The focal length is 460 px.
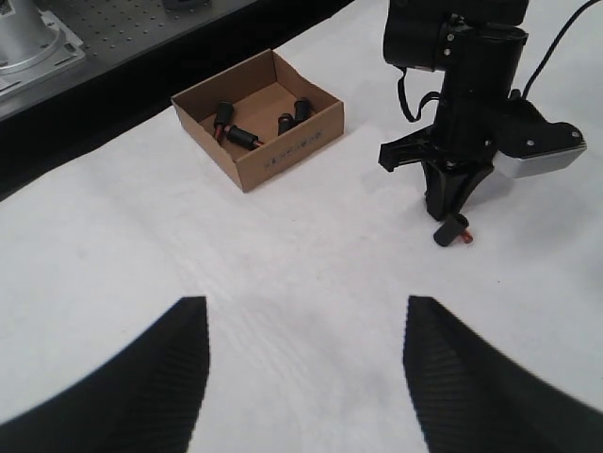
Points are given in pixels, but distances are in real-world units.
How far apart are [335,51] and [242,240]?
1.122ft

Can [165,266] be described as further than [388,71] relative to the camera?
No

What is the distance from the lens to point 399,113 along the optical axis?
23.33 inches

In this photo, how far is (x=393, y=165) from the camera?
41.6cm

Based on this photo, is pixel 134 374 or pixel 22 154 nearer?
pixel 134 374

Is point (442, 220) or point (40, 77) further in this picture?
point (40, 77)

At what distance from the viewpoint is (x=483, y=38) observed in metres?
0.33

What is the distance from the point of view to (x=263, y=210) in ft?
1.69

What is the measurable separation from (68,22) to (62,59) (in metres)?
0.12

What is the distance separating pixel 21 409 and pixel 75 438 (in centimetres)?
43.2

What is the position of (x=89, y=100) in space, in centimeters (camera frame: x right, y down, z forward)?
(-27.4, -13.7, 60.7)

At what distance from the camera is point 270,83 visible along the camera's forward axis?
2.106 feet

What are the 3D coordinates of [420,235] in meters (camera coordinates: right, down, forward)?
(0.122, 0.030, 0.480)

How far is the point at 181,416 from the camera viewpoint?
0.08 m

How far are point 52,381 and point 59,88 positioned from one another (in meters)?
0.35

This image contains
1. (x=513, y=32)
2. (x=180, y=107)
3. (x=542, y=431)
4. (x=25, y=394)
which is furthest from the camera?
(x=180, y=107)

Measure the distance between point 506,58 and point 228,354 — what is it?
1.086 ft

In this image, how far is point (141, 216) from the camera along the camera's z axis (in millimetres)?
526

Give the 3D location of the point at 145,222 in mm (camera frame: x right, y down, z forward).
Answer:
(-175, 18, 521)

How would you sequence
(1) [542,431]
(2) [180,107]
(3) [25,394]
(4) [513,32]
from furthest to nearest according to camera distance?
1. (2) [180,107]
2. (3) [25,394]
3. (4) [513,32]
4. (1) [542,431]

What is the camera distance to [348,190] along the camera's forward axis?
0.53m

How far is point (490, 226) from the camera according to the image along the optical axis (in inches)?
18.82

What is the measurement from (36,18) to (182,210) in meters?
0.32
